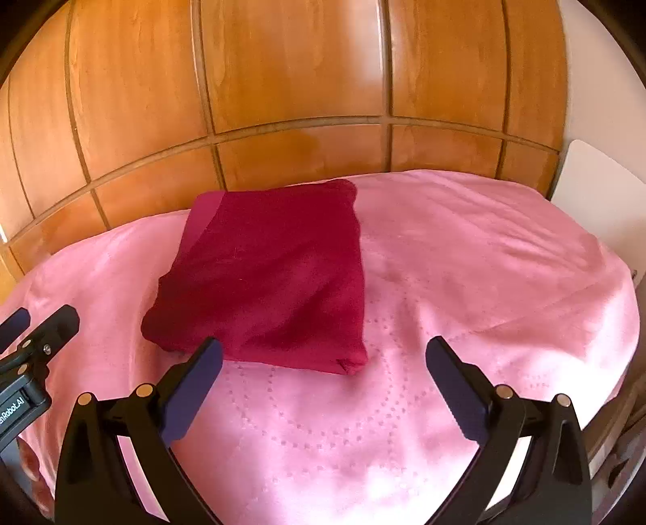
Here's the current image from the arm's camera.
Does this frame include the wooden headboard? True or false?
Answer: true
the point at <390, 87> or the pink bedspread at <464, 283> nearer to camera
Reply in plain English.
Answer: Depth-wise, of the point at <390, 87> and the pink bedspread at <464, 283>, the nearer is the pink bedspread at <464, 283>.
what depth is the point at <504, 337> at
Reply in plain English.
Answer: The point at <504, 337> is at a depth of 20.1 cm.
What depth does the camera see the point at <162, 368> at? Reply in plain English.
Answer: From where the picture was taken, the point at <162, 368> is about 20.3 cm away.
